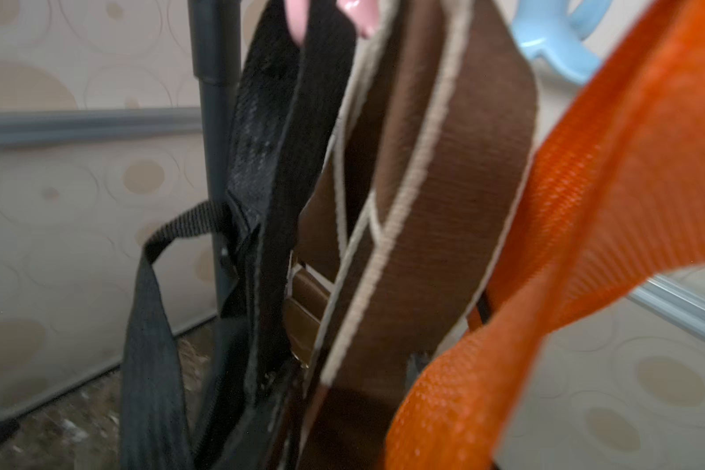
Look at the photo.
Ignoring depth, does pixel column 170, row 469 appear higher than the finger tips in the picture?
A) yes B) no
B)
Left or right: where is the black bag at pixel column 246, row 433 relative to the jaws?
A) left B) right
A)
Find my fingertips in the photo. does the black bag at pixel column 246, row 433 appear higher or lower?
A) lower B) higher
A)
